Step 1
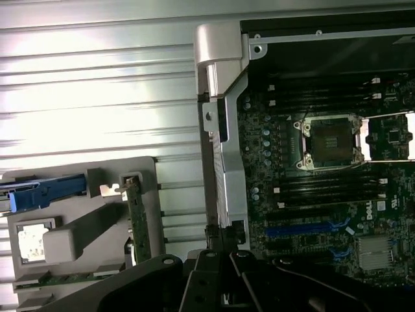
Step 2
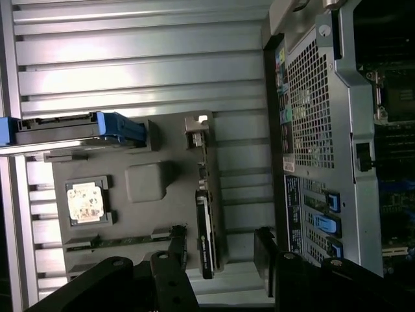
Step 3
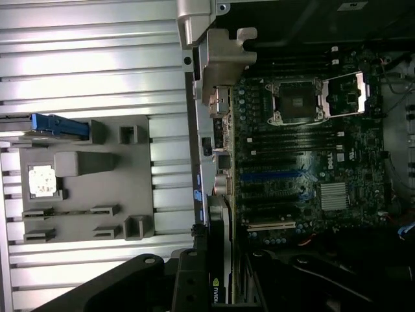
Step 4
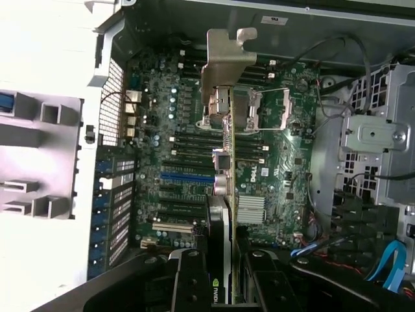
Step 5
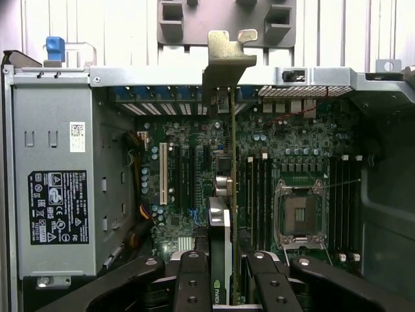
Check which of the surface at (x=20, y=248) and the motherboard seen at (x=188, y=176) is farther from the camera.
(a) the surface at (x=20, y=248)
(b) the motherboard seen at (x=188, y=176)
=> b
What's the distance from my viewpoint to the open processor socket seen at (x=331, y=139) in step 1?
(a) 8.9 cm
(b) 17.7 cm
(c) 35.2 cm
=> c
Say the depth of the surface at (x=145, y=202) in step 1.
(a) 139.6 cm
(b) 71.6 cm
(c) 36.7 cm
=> c
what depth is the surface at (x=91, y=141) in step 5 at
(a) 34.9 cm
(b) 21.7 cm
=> b
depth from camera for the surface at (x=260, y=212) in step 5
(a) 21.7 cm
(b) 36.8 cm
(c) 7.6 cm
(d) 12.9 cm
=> b
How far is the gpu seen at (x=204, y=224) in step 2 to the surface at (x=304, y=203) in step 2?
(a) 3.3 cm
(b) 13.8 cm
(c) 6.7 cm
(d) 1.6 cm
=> b
